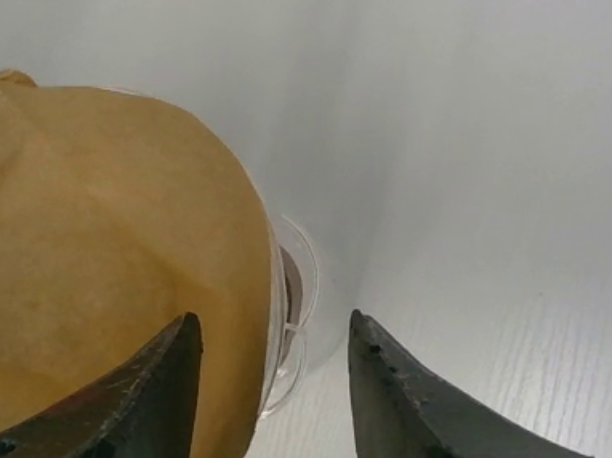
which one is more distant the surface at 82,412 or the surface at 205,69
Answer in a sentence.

Out of the surface at 82,412 and the surface at 205,69, the one further from the camera is the surface at 205,69.

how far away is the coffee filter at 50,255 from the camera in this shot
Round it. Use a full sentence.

The camera's distance to the coffee filter at 50,255 comes out to 15 centimetres.

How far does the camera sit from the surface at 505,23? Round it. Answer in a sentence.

Looking through the camera, the surface at 505,23 is about 34 centimetres away.

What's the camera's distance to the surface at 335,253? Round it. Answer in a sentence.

The image puts the surface at 335,253 at a depth of 35 centimetres.

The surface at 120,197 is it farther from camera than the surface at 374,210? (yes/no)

No

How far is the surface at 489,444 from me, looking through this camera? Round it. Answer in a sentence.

The camera is separated from the surface at 489,444 by 8 centimetres.

